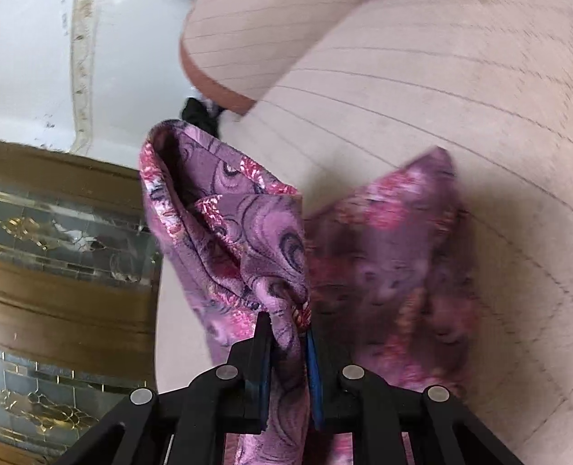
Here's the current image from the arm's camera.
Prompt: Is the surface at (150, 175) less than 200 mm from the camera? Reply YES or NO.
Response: YES

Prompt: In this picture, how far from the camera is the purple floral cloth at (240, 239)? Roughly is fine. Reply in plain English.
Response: The camera is 113 mm from the purple floral cloth at (240, 239).

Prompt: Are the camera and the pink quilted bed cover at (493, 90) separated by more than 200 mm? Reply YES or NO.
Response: NO

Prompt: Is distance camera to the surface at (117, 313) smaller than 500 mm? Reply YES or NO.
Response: NO

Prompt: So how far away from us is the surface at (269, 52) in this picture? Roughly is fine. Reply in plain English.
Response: I'd say 392 mm.

